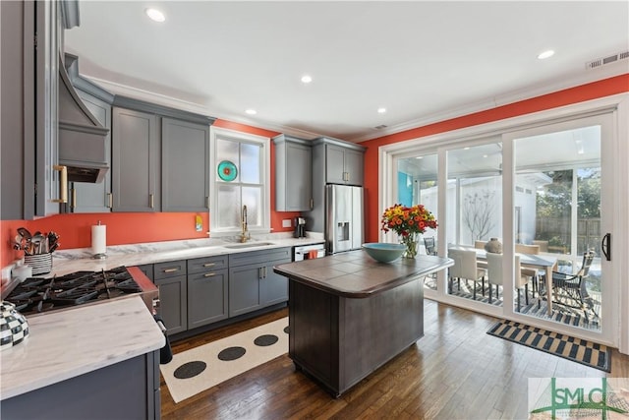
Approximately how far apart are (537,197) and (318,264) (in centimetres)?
279

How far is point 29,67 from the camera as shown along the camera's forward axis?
2.82ft

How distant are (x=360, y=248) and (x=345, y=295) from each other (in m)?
2.94

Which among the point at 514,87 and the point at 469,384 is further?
the point at 514,87

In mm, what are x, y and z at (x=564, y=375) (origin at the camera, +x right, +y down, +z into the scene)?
(2092, 1381, 2172)

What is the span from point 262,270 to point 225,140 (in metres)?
1.96

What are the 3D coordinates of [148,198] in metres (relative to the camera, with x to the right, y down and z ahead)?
(-1.80, -0.13, 2.82)

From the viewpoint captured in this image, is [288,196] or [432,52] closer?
[432,52]

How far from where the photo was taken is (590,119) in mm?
2688

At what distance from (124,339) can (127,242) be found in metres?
2.32

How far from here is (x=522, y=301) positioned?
3.23 m

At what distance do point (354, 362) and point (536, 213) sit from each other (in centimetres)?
282

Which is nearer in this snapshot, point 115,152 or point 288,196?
point 115,152

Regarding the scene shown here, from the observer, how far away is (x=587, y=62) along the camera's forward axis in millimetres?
2410

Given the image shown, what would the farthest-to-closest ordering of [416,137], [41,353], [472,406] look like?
[416,137] > [472,406] > [41,353]

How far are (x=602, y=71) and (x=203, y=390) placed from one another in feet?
15.0

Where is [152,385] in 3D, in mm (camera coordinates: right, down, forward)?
(-657, 711, 1055)

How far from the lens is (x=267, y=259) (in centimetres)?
340

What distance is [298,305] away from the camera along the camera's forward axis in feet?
7.25

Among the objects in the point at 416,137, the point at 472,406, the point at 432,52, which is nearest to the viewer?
the point at 472,406

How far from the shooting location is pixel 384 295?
2.25 metres

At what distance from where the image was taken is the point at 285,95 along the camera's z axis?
3.10 meters

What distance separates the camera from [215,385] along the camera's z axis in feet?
6.75
